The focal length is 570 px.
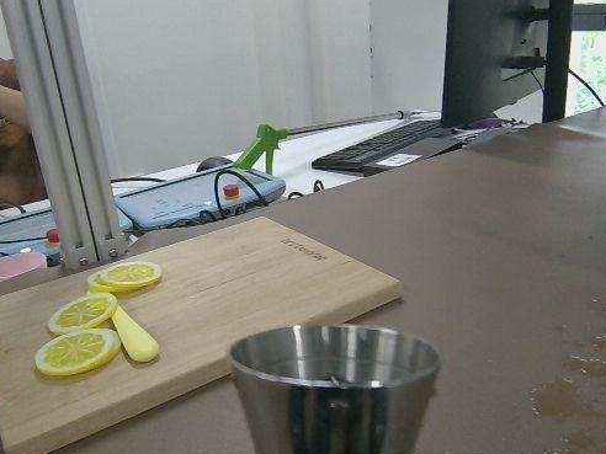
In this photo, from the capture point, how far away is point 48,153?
574mm

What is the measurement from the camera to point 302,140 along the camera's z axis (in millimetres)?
1584

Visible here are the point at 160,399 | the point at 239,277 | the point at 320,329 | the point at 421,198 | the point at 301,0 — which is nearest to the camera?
the point at 320,329

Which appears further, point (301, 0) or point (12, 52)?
point (301, 0)

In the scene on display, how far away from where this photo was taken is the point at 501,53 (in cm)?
106.8

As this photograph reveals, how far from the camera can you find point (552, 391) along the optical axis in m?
0.378

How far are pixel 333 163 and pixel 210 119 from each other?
1.705m

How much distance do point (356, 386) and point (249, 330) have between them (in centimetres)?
31.9

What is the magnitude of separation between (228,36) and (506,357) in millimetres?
2634

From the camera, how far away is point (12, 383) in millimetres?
400

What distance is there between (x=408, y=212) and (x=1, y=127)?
1194mm

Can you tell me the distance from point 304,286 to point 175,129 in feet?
7.816

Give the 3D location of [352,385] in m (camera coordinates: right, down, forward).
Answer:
(0.012, 0.038, 0.135)

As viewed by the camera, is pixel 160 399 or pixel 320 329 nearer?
pixel 320 329

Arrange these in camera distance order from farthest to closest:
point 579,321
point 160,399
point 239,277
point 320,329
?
1. point 239,277
2. point 579,321
3. point 160,399
4. point 320,329

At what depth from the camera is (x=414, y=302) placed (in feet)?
1.648

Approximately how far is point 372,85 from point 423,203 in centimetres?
183.7

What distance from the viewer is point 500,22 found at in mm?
1035

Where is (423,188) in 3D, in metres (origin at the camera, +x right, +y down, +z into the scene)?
(0.164, -0.052, 0.795)

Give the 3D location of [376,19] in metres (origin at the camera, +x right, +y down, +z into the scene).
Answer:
(0.298, -0.848, 2.397)

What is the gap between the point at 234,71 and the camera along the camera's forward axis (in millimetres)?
2859

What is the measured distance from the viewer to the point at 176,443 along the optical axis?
357mm
